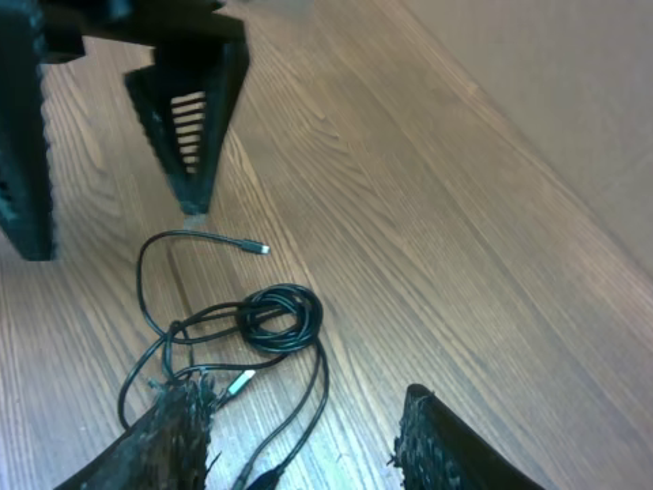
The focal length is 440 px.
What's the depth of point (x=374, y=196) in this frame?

About 21.2 inches.

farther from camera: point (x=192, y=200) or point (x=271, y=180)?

Point (x=271, y=180).

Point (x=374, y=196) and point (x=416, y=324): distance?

About 6.5 inches.

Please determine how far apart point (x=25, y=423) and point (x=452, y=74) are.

About 27.1 inches.

